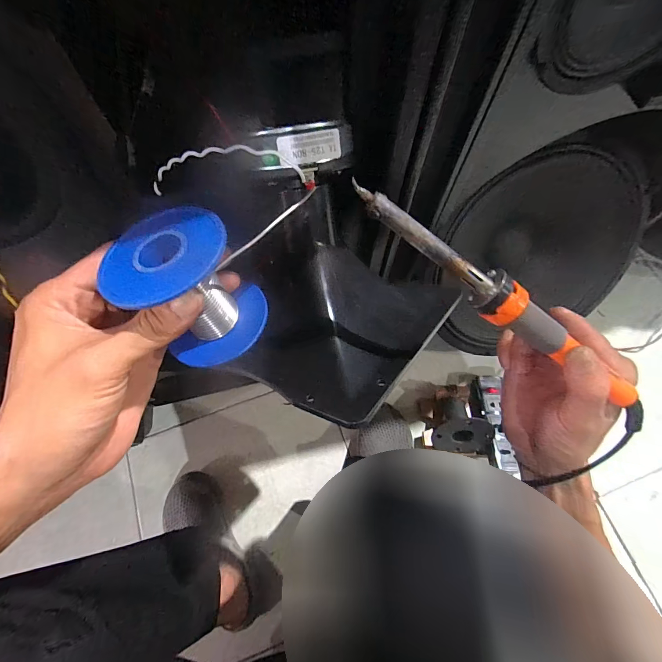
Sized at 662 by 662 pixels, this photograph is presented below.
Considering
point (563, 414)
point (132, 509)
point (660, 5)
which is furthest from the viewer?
point (132, 509)

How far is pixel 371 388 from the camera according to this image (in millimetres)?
214

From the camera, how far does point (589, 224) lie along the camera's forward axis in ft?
1.844

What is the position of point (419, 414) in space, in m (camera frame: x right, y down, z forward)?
(0.172, 0.161, 0.677)

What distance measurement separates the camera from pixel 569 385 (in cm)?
20.8

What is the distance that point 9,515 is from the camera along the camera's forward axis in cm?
16.7

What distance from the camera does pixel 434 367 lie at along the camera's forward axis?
2.406 ft

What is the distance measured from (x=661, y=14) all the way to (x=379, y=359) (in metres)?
0.346

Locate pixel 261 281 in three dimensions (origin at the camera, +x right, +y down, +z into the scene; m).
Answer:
(-0.052, -0.038, 0.264)

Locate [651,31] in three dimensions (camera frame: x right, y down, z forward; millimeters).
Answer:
(256, -239, 279)

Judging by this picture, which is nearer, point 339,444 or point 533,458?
point 533,458

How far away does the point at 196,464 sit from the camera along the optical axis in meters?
0.661

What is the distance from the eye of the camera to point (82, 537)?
23.49 inches

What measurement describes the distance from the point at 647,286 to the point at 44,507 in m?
1.089

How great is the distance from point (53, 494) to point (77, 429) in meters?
0.046

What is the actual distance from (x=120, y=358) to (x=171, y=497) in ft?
1.822

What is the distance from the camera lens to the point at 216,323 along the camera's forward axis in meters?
0.210

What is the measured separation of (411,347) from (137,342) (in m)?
0.171

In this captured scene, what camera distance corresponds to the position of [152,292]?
0.156 m

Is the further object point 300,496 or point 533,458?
point 300,496

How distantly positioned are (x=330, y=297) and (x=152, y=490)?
23.38 inches

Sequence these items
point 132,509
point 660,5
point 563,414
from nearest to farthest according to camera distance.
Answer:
1. point 563,414
2. point 660,5
3. point 132,509

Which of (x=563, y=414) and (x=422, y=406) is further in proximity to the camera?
(x=422, y=406)
